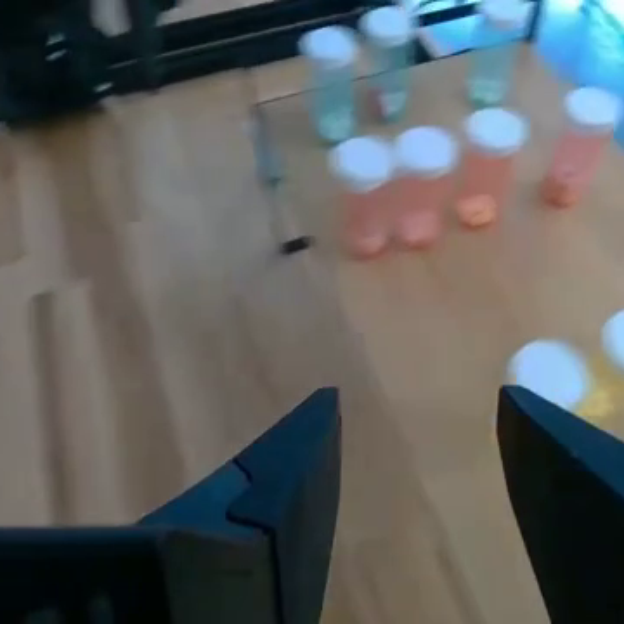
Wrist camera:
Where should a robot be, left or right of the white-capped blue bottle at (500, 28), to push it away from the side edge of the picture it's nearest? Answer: right
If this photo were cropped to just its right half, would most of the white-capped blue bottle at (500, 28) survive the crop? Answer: yes
